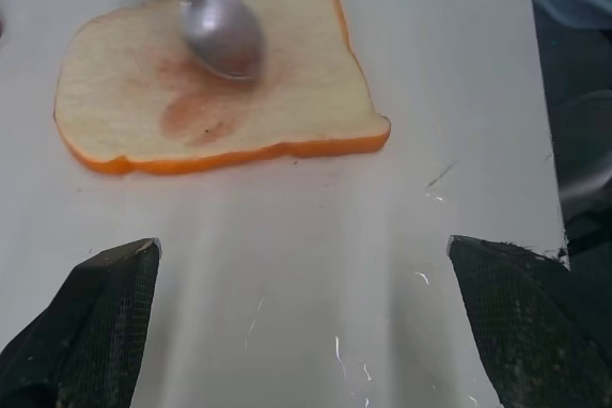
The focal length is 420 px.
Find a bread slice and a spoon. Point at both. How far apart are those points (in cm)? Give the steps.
Bread slice: pixel (138, 107), depth ~ 17.6 cm
Spoon: pixel (221, 29), depth ~ 16.3 cm
Difference in the image plane ~ 4.5 cm
Depth difference = 17.6 - 16.3 = 1.3 cm
Total distance = sqrt(difference in the image plane**2 + depth difference**2) = sqrt(4.5**2 + 1.3**2) = 4.7 cm
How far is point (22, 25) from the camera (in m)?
0.230
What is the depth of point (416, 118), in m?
0.174
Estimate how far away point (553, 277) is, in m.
0.072
